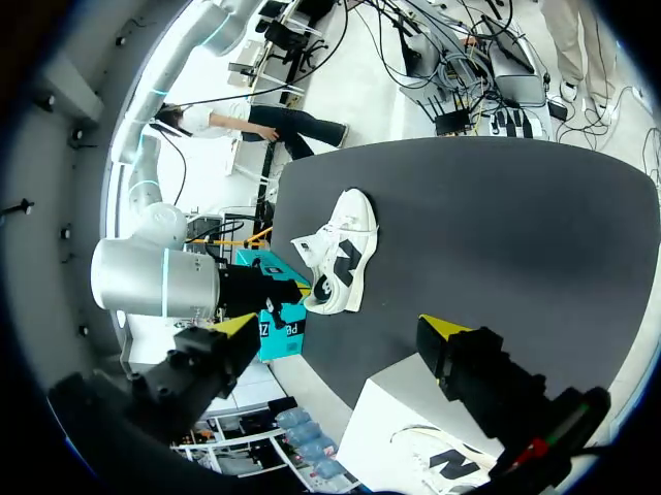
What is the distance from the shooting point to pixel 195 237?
2.410 metres

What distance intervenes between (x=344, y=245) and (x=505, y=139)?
14.53 inches

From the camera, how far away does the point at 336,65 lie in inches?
78.94

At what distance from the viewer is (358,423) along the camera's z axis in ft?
0.876

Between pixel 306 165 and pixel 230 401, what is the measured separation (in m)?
3.150

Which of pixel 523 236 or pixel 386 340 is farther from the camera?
pixel 386 340

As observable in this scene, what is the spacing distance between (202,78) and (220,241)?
265.3 centimetres

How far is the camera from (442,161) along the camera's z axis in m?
0.342

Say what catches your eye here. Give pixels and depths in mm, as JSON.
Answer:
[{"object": "mat", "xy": [465, 237], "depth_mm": 309}]

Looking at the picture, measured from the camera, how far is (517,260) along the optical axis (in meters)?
0.235

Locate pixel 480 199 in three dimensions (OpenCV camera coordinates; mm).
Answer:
(226, -65, 287)

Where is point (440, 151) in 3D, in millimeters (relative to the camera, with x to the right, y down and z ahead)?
(188, -164, 344)

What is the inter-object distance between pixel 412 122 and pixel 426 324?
1.488m

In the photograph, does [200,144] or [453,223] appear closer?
[453,223]

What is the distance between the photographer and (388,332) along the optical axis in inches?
16.51

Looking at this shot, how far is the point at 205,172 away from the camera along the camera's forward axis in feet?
8.730

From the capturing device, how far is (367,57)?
1.595 metres

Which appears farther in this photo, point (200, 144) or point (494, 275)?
point (200, 144)
